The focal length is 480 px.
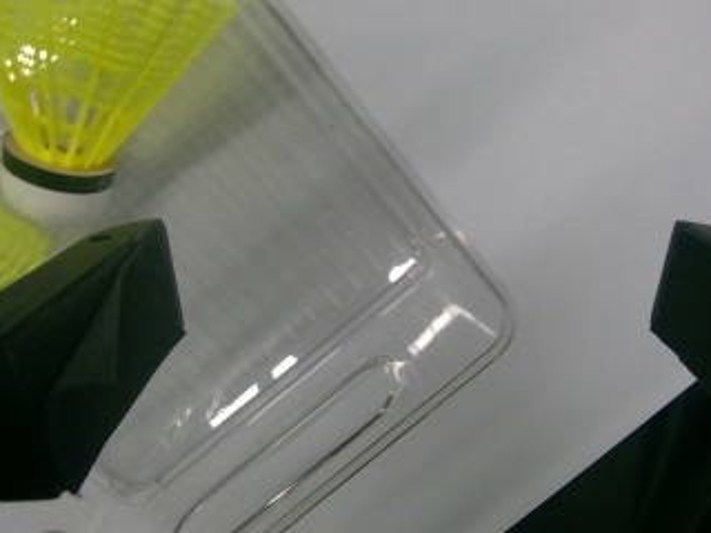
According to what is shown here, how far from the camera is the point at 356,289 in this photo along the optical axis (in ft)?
0.599

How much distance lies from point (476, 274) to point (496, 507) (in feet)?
0.363

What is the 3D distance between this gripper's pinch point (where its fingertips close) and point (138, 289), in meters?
0.056

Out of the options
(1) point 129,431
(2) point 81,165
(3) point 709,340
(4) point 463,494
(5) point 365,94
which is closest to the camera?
(3) point 709,340

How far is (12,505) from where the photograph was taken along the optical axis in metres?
0.190

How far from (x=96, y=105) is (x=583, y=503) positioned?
27.0cm

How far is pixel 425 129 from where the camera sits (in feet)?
0.561

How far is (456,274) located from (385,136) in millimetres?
59

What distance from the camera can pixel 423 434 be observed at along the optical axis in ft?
0.657

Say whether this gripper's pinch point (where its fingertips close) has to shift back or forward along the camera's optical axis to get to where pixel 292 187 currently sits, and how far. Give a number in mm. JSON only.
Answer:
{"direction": "forward", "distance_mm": 65}

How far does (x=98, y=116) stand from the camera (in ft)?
0.435

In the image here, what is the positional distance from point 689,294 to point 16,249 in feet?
0.611

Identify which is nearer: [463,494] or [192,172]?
[192,172]

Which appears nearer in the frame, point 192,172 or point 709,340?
point 709,340

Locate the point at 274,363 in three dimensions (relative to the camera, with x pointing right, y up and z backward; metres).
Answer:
(-0.030, -0.037, -0.186)

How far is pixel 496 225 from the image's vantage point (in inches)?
7.17

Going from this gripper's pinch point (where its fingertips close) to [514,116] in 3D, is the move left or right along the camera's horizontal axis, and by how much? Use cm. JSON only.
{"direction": "right", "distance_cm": 4.5}

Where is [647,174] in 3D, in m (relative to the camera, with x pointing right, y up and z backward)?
(0.117, 0.037, -0.183)

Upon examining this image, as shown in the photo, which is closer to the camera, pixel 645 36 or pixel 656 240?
pixel 645 36

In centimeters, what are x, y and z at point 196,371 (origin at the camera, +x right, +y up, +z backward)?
(-5.9, -3.9, -18.4)

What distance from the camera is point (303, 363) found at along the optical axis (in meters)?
0.188

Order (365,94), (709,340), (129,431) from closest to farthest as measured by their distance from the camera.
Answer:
(709,340) → (365,94) → (129,431)

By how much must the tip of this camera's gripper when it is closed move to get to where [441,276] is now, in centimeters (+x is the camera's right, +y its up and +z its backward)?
(1.9, -0.8, -7.8)

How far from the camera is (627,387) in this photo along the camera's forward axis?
0.205 meters

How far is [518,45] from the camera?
16.7cm

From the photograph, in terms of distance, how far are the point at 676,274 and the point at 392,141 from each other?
0.110 meters

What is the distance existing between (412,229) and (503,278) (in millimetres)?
42
